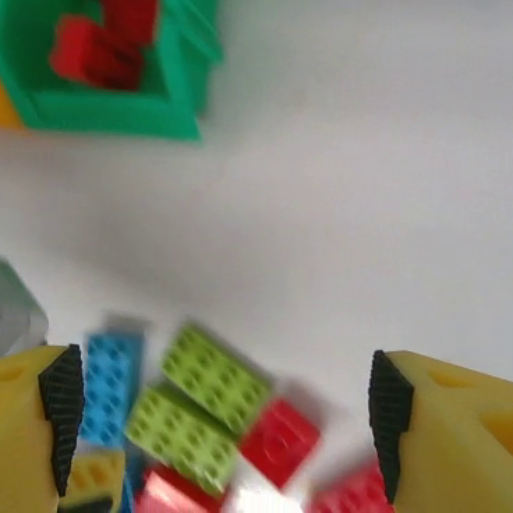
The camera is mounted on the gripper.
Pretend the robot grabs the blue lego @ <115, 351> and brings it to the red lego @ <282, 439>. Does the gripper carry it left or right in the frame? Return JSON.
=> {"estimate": "right"}
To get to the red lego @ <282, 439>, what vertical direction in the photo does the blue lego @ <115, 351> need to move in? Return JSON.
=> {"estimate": "down"}
